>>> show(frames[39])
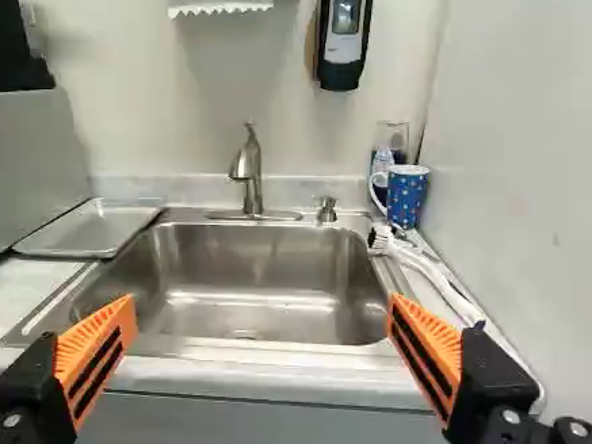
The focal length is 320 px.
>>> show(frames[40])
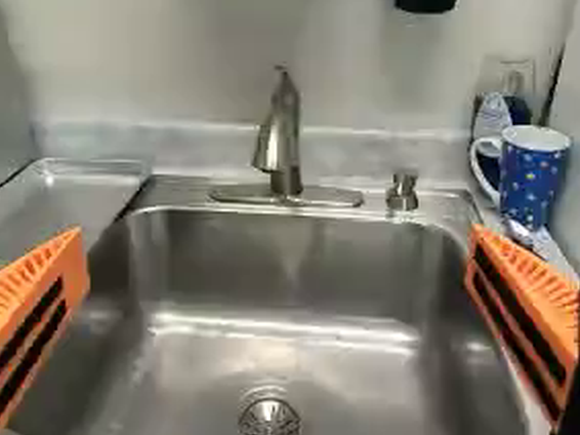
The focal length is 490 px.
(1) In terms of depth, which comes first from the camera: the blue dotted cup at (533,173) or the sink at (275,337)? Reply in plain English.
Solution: The blue dotted cup at (533,173) and the sink at (275,337) differ in depth, and the closer of them is the blue dotted cup.
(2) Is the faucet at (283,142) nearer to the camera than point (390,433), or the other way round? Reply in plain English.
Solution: Of the two, point (390,433) and the faucet at (283,142), the one nearest the camera is the faucet at (283,142).
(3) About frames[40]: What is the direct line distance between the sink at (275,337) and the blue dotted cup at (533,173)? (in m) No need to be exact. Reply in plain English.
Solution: Measured in 3D, the distance from the sink at (275,337) to the blue dotted cup at (533,173) is 0.48 metres.
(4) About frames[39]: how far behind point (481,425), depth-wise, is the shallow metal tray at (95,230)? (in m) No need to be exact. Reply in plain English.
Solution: Along the optical axis, the shallow metal tray at (95,230) is offset behind point (481,425) by 0.63 metres.
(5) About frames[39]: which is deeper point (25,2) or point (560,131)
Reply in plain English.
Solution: Comparing point (560,131) and point (25,2), the more distant object is point (25,2).
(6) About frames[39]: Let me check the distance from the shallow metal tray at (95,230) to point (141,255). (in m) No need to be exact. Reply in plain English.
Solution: Straight-line distance, the shallow metal tray at (95,230) to point (141,255): 0.14 metres.
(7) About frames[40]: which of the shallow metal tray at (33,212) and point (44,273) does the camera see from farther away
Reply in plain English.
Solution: Between point (44,273) and the shallow metal tray at (33,212), the one that lies farther from the camera is the shallow metal tray at (33,212).
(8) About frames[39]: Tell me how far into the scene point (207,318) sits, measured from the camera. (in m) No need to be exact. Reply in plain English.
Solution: The camera depth at point (207,318) is 0.78 metres.
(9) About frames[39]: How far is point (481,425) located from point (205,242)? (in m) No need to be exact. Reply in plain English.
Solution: The distance separating point (481,425) and point (205,242) is roughly 0.78 metres.
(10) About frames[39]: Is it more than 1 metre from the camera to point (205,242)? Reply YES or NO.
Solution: NO.
